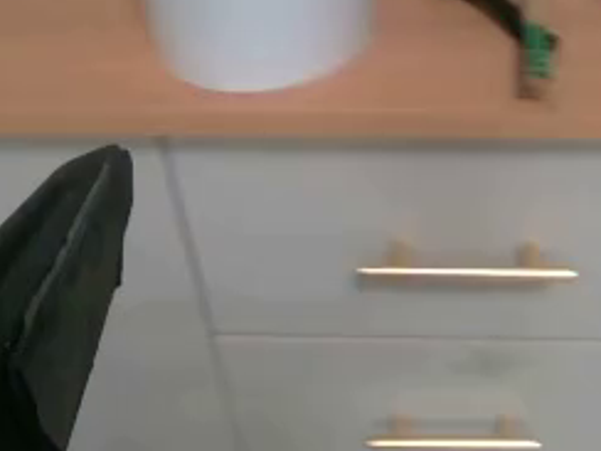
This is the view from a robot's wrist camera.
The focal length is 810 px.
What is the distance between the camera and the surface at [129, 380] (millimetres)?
677 mm.
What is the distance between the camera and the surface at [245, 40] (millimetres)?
443 mm.
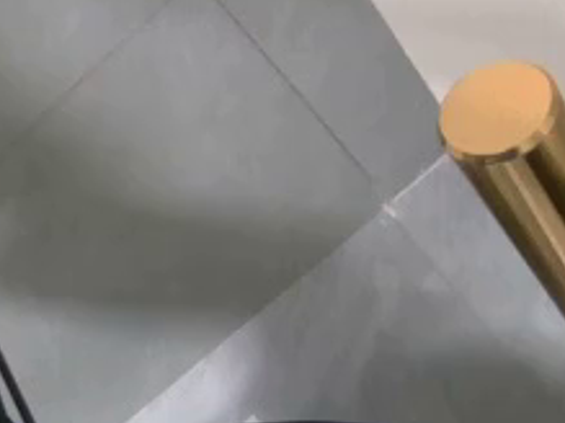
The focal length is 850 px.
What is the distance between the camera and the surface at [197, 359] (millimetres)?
1175 mm.
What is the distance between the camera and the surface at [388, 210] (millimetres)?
1203 mm.
